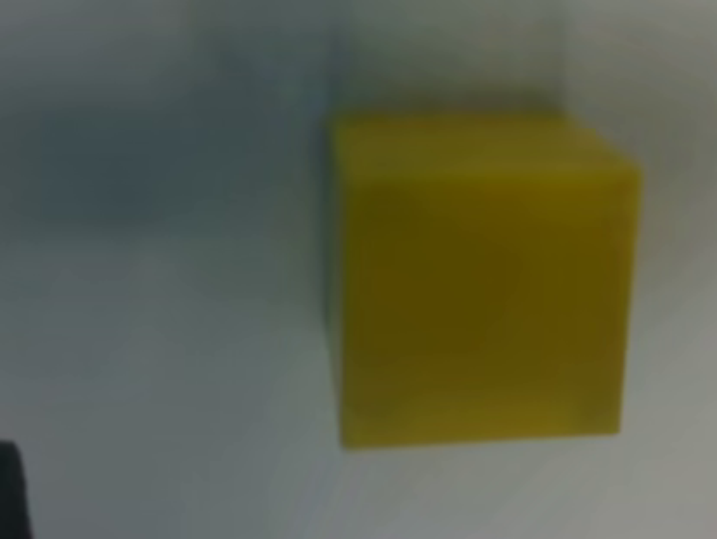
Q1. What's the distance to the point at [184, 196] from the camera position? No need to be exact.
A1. 18 centimeters.

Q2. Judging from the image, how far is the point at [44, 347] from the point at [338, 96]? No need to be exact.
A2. 7 centimeters.

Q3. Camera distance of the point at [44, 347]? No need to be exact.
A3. 18 centimeters.

